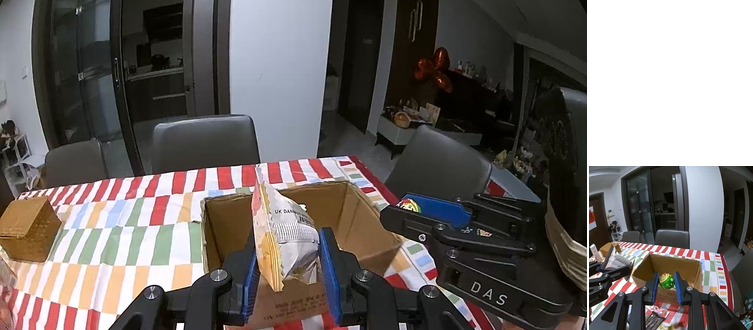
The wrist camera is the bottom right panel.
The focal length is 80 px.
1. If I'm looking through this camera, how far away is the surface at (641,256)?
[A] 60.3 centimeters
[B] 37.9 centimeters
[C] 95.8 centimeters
[A]
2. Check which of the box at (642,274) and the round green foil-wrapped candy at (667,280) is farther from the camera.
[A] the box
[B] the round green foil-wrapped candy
[A]
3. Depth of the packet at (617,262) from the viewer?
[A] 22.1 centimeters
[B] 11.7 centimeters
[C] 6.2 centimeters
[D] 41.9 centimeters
[B]
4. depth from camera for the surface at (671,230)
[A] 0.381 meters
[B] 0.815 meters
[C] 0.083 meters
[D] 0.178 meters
[B]
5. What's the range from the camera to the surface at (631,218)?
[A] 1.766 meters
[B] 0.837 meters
[A]
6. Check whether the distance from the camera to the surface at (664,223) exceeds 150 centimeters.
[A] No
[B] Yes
[B]
